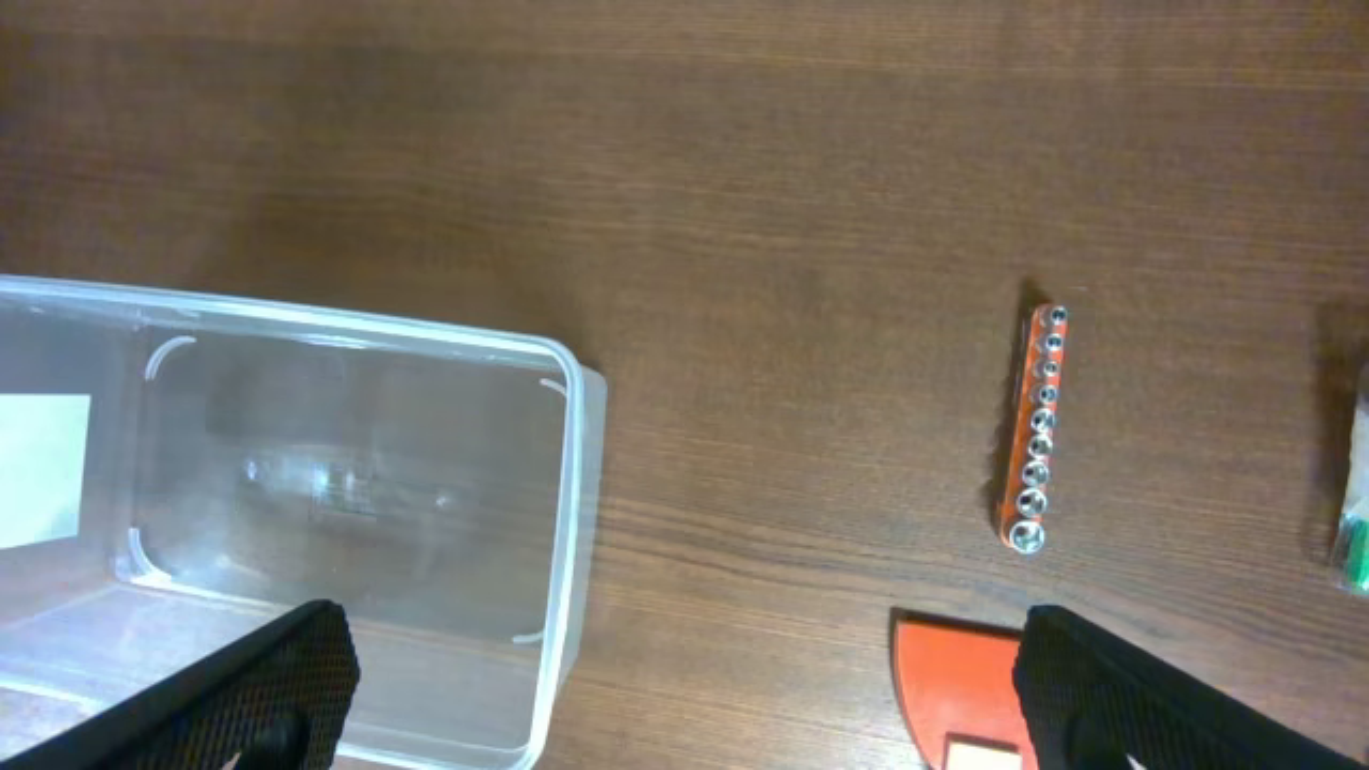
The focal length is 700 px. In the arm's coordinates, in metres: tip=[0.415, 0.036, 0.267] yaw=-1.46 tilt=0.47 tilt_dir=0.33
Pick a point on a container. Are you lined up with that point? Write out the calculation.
Container: pixel (272, 456)
Going straight down, the gripper lands at: (738, 462)
Error right in the image ≈ -0.271 m
Error up in the image ≈ 0.000 m
Image right, in the arm's axes = (cos(yaw), sin(yaw)) = (cos(-1.46), sin(-1.46)) = (0.111, -0.994)
Image up, in the arm's axes = (-sin(yaw), cos(yaw)) = (0.994, 0.111)
Move = error right × image right + error up × image up = -0.271 × (0.111, -0.994) + 0.000 × (0.994, 0.111) = (-0.030, 0.269) m
Goal = tip + move = (0.415, 0.036) + (-0.030, 0.269) = (0.385, 0.305) m
Length of the move = √((-0.030)² + 0.269²) = 0.271 m
Lined up (within 0.02 m)? 0.271 ≥ 0.02, so no
